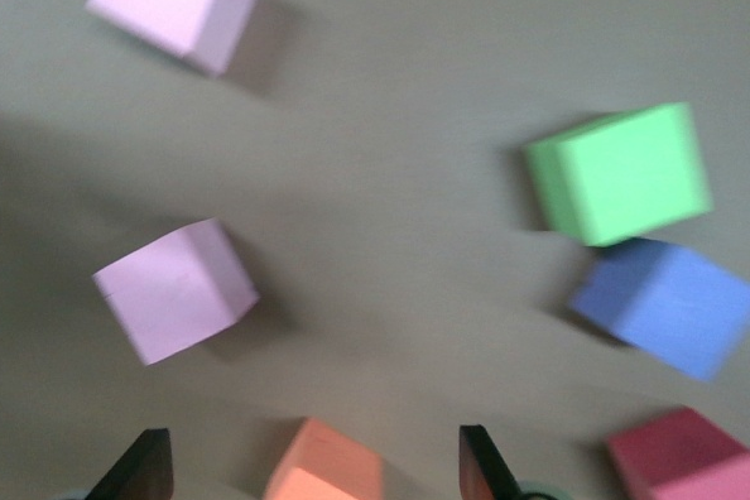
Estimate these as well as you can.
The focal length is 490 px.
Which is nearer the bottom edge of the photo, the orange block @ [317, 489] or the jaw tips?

the orange block @ [317, 489]

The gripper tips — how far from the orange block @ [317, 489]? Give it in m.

0.153 m

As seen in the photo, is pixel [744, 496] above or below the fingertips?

below

